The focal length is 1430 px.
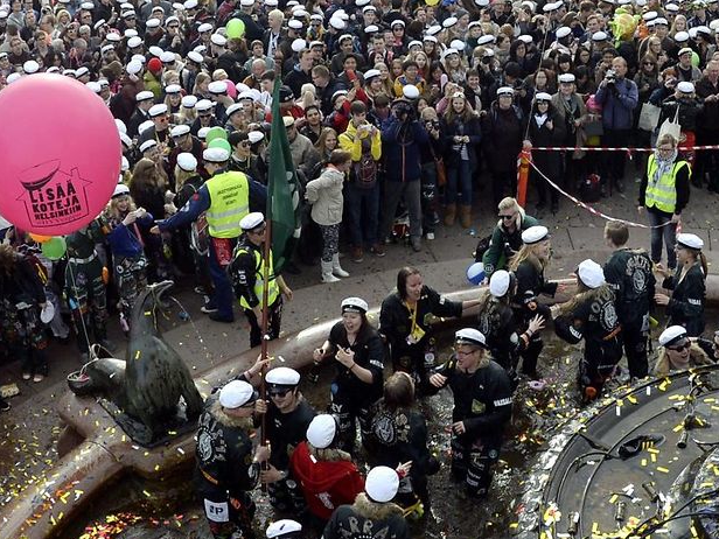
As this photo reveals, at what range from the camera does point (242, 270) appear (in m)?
13.6

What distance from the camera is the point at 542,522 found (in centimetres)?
894

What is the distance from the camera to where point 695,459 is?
9.52m

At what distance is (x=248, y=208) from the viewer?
14.3 meters

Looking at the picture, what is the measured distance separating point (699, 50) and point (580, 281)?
30.4 ft

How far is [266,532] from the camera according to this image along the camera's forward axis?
10012 millimetres

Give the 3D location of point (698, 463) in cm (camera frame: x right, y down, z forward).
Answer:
(225, 129, 940)

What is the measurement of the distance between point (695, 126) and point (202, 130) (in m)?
5.99

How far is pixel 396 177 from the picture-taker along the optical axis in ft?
53.2

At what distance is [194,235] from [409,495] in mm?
4995

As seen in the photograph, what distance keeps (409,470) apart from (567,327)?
229 cm

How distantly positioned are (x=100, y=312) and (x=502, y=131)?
5421 mm

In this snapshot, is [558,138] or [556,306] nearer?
[556,306]

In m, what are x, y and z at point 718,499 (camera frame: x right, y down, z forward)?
(2.28, 1.46, 8.99)

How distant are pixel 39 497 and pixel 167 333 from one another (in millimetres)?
3604

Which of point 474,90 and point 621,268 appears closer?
point 621,268

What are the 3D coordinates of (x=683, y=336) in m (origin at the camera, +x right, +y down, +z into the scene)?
(2.52, 0.52, 11.06)

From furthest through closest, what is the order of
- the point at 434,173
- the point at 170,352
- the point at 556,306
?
1. the point at 434,173
2. the point at 556,306
3. the point at 170,352

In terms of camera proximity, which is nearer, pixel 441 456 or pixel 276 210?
pixel 441 456

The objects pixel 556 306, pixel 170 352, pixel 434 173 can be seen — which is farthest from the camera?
pixel 434 173

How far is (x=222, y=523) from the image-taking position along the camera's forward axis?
10641 millimetres

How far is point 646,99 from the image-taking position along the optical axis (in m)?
18.4

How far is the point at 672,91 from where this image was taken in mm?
17821
